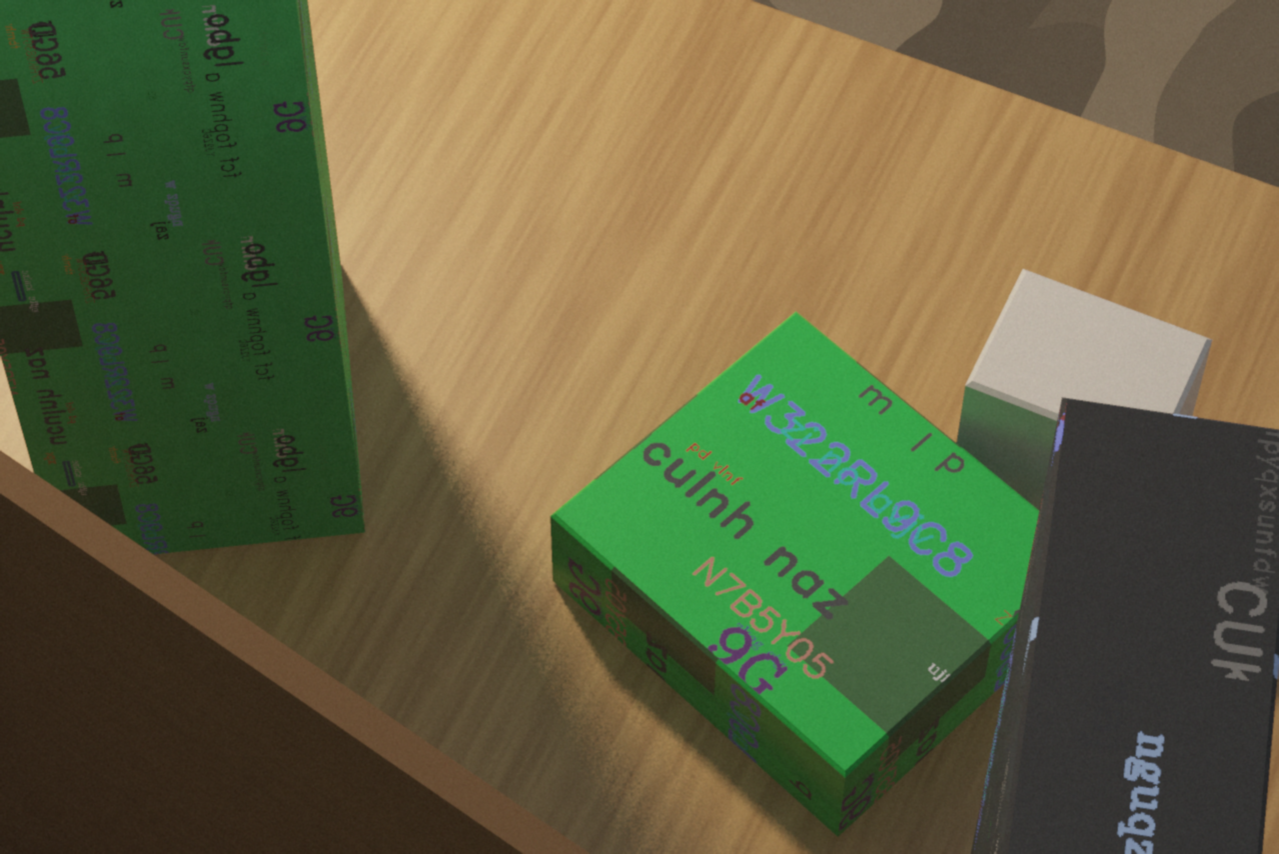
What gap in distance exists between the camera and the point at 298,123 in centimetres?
57.7

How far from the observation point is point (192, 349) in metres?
0.631

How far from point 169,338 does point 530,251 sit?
0.414 ft

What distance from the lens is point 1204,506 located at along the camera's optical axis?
50.6 centimetres

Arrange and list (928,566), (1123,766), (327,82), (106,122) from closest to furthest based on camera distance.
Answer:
(1123,766) < (106,122) < (928,566) < (327,82)

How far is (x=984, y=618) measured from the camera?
65.3 centimetres

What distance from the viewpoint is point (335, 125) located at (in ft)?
2.466

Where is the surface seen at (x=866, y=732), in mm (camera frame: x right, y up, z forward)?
(43, -58, 640)

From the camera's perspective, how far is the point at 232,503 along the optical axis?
678 mm

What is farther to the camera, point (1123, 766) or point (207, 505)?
point (207, 505)

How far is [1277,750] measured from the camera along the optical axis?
0.669 m

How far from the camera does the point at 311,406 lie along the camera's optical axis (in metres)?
0.652

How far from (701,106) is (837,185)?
1.46 inches

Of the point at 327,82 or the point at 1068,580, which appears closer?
the point at 1068,580

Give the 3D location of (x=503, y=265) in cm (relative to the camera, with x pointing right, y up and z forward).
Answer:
(-3.0, 3.5, 73.1)

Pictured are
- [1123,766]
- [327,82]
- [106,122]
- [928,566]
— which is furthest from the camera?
[327,82]

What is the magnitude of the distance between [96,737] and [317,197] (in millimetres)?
104

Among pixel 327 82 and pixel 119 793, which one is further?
pixel 327 82

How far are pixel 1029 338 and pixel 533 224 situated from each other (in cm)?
12.4

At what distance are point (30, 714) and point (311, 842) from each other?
0.073m

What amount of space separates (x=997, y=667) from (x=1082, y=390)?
57 mm

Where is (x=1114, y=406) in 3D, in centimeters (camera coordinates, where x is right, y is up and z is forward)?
(7.3, 0.3, 51.6)

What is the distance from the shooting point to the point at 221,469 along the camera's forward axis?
66.7cm
